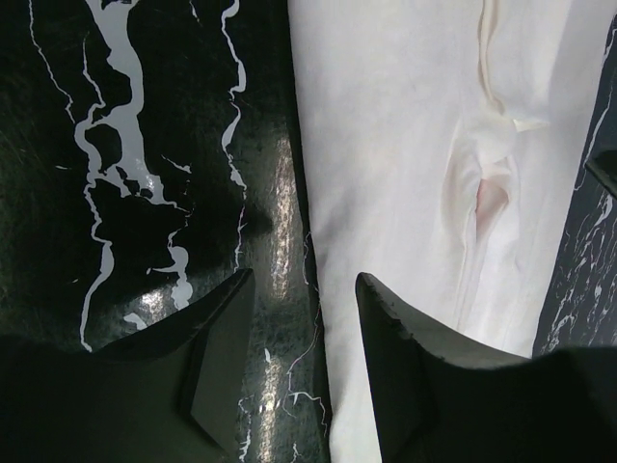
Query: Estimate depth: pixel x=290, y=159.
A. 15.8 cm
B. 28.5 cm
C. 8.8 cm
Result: A.
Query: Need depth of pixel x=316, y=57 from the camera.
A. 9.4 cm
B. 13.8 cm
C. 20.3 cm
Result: B.
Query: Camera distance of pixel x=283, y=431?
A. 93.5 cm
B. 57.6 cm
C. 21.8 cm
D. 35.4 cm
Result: C.
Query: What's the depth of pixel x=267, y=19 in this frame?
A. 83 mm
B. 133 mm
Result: B.
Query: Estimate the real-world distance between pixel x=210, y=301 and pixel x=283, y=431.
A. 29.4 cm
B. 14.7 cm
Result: B.
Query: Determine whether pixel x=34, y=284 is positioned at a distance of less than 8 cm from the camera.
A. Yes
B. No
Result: B.
